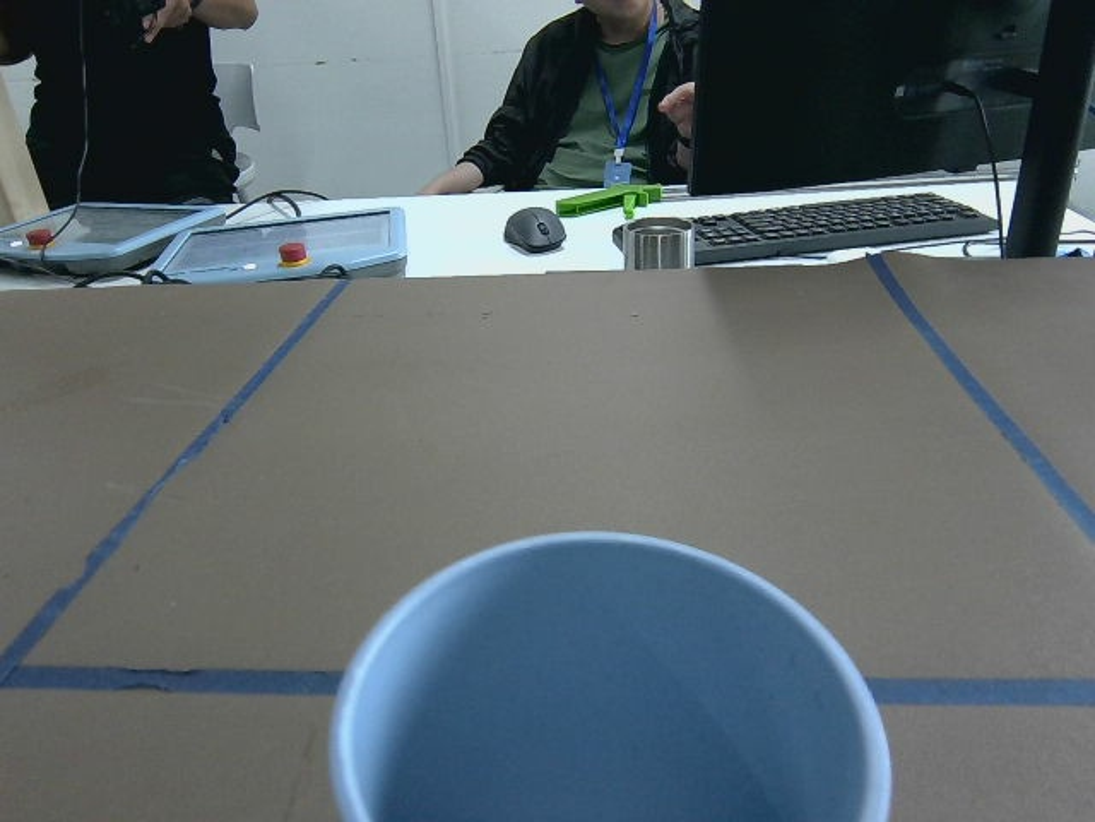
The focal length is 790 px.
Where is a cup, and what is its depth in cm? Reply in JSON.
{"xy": [656, 240], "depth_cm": 62.6}
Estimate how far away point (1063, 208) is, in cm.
63.9
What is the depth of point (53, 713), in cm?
25.7
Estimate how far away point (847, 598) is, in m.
0.283
